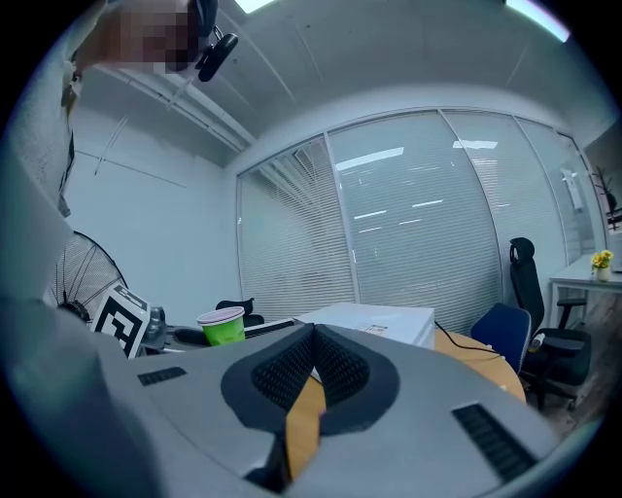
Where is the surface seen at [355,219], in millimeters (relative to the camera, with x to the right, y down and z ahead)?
(322, -230, 1047)

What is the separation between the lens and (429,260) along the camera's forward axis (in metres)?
0.83

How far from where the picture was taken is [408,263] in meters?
0.89

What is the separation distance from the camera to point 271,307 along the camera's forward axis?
127.5cm

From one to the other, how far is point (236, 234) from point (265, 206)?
0.47 metres

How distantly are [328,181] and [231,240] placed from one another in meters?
1.20

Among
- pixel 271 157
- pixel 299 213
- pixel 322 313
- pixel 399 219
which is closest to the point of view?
pixel 322 313

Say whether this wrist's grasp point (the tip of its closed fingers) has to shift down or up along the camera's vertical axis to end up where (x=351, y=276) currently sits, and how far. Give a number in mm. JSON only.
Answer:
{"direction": "down", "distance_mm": 138}

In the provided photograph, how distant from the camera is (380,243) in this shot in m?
0.97

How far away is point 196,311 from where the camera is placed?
112.2cm

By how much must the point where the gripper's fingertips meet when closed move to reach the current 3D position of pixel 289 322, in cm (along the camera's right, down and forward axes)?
(-8.5, 23.9, 44.7)

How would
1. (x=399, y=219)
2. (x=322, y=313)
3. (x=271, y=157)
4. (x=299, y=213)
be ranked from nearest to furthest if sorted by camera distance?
(x=322, y=313) → (x=399, y=219) → (x=299, y=213) → (x=271, y=157)

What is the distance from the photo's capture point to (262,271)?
52.79 inches

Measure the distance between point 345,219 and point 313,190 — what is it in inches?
15.51

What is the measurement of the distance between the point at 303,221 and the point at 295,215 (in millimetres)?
98

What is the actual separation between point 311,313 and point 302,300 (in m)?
0.55

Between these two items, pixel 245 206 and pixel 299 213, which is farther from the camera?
pixel 245 206

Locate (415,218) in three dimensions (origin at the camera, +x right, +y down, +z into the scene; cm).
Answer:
(72.5, -22.4, 88.6)

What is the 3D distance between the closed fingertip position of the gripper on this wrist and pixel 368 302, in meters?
1.00

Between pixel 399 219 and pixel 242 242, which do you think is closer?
pixel 399 219

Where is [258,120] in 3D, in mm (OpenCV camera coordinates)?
(-758, -1837, 1587)

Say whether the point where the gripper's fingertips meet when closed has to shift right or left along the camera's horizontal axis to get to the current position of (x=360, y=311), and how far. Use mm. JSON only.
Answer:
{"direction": "right", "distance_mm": 204}

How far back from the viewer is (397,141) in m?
0.95

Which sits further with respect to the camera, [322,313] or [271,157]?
[271,157]

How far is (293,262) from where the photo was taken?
1.22m

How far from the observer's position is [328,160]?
1170mm

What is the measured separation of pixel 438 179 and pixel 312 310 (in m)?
1.42
